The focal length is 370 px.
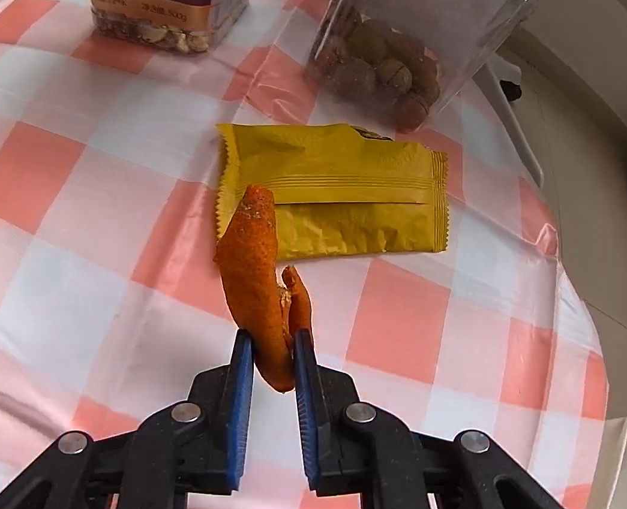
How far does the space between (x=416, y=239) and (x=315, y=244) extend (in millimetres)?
59

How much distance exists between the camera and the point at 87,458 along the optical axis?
0.177 feet

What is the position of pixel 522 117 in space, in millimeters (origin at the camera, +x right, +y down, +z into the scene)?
(534, -337, 778)

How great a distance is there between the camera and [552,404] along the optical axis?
20.8 centimetres

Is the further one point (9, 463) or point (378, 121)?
point (378, 121)

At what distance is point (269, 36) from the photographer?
8.74 inches

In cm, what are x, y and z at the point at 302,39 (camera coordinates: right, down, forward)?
(-0.5, -15.1, 22.9)

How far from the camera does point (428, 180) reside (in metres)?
0.20

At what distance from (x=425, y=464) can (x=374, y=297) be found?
12.5 cm

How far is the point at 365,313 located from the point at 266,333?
88 millimetres

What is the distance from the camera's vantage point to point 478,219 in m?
0.23

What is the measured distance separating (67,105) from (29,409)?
0.544 feet

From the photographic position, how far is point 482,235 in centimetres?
22.5

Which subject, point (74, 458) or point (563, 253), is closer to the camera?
point (74, 458)

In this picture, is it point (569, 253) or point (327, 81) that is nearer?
point (327, 81)

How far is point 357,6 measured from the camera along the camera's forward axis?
0.541ft

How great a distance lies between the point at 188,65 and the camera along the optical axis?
197 millimetres
